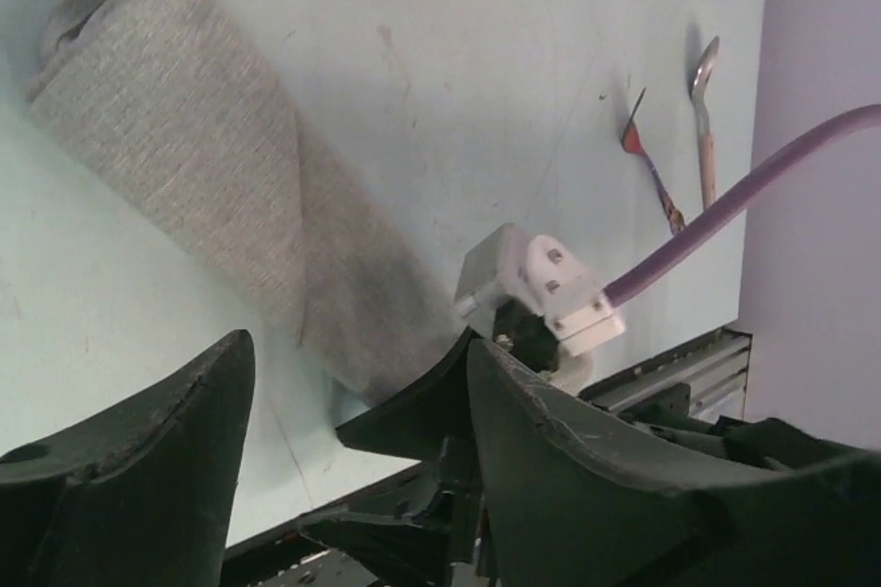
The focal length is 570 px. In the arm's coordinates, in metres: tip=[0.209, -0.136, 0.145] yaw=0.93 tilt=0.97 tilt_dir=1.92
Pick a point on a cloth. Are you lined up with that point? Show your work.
Cloth: at (160, 97)
Spot straight below the gripper: (165, 291)
Gap right in the picture ≈ -0.008 m
Gap up in the picture ≈ 0.080 m
Picture right, in the arm's axes = (cos(yaw), sin(yaw)) = (cos(0.93), sin(0.93)) = (0.598, 0.802)
Picture up, in the arm's axes = (-sin(yaw), cos(yaw)) = (-0.802, 0.598)
Move = gap right × picture right + gap up × picture up = -0.008 × (0.598, 0.802) + 0.080 × (-0.802, 0.598) = (-0.069, 0.041) m
Goal = tip + move = (0.209, -0.136) + (-0.069, 0.041) = (0.140, -0.095) m
Length of the move = √((-0.069)² + 0.041²) = 0.080 m
Lined up (within 0.02 m)? 0.080 ≥ 0.02, so no
